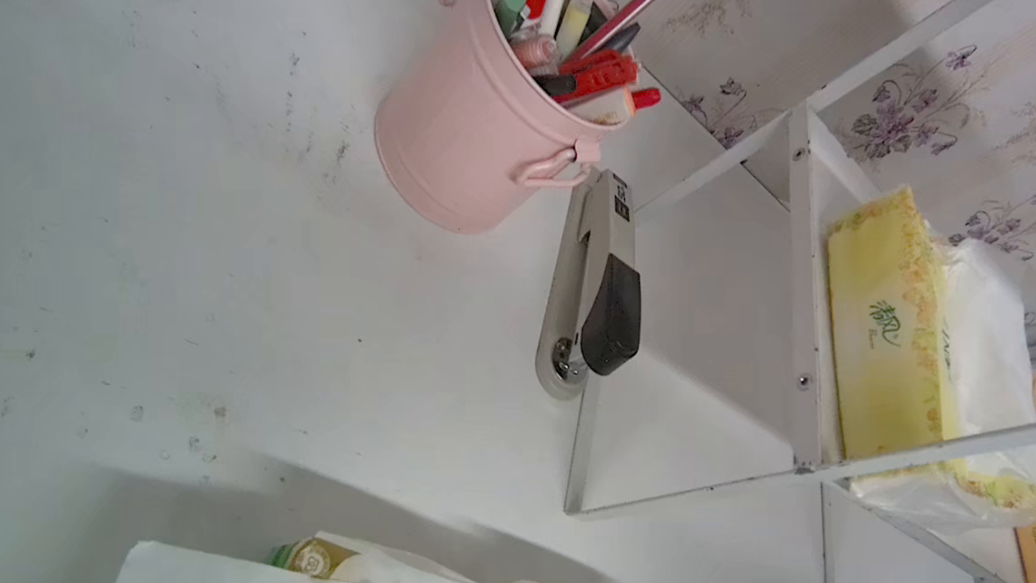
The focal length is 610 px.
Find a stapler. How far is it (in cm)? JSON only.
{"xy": [587, 342], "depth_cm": 34.3}
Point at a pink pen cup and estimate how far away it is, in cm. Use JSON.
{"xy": [474, 136], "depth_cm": 29.2}
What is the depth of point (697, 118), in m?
0.626
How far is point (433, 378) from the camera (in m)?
0.319
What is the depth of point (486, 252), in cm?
36.6
